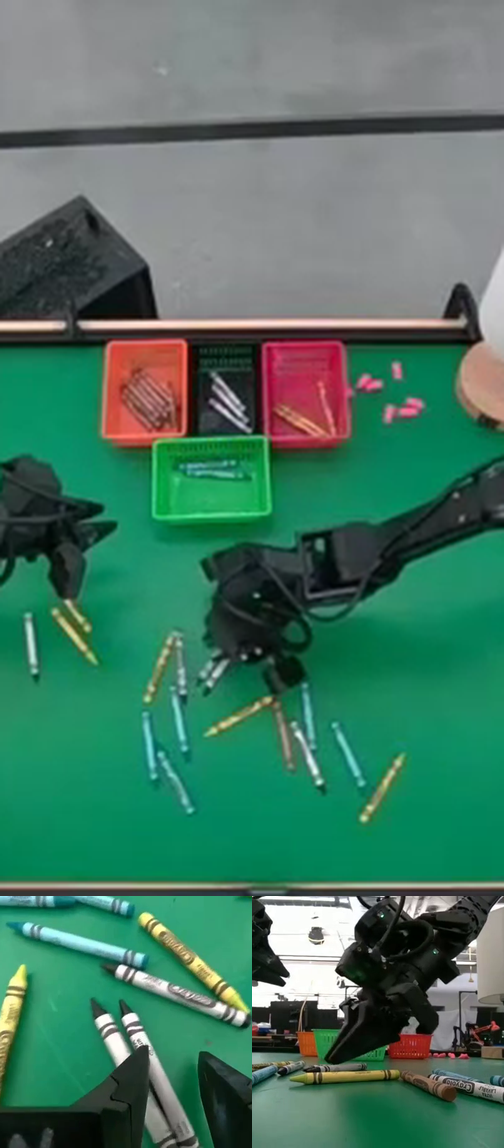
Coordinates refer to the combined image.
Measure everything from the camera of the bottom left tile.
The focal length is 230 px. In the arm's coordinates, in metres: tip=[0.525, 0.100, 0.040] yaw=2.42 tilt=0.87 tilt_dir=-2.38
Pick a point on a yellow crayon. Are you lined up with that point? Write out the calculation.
Yellow crayon: at (1, 1039)
Spot straight below the gripper: (167, 1068)
Offset right in the image ≈ -0.084 m
Offset up in the image ≈ 0.010 m
Image right, in the arm's axes = (cos(yaw), sin(yaw)) = (cos(2.42), sin(2.42)) = (-0.751, 0.661)
Image up, in the arm's axes = (-sin(yaw), cos(yaw)) = (-0.661, -0.751)
Move = offset right · image right + offset up · image up = -0.084 · (-0.751, 0.661) + 0.010 · (-0.661, -0.751) = (0.056, -0.063) m
New position = tip + move = (0.525, 0.100) + (0.056, -0.063) = (0.581, 0.037) m
Distance to move = √(0.056² + (-0.063)²) = 0.084 m
Lined up (within 0.02 m)? 0.084 ≥ 0.02, so no
